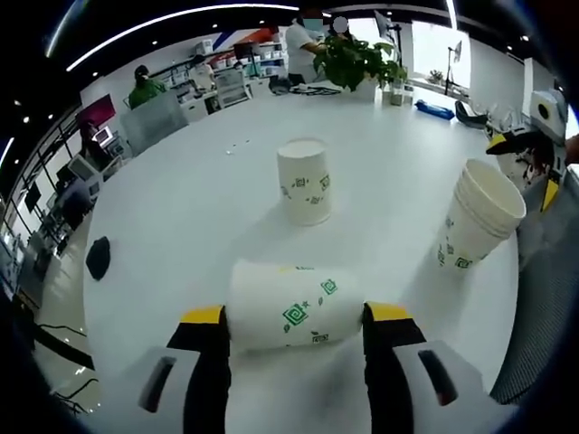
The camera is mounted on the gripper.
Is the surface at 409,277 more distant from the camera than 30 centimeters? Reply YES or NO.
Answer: NO
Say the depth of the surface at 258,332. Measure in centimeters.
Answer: That's 9.4 centimeters.
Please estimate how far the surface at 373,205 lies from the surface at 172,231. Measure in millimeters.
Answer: That's roughly 293 millimeters.
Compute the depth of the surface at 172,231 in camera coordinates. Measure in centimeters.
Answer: Depth: 25.1 centimeters.
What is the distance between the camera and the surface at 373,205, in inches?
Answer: 9.3 inches.
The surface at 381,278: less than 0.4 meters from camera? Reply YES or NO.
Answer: YES
